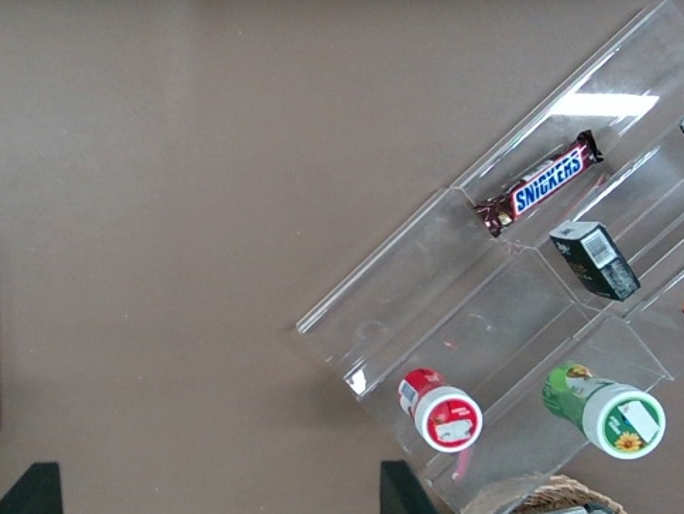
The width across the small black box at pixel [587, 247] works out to 4.1 centimeters.
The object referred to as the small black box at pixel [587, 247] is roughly 8.2 centimeters long.
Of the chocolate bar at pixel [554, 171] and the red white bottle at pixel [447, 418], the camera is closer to the red white bottle.
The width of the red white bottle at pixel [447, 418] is 4.8 centimeters.
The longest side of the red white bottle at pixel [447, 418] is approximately 7.7 centimeters.
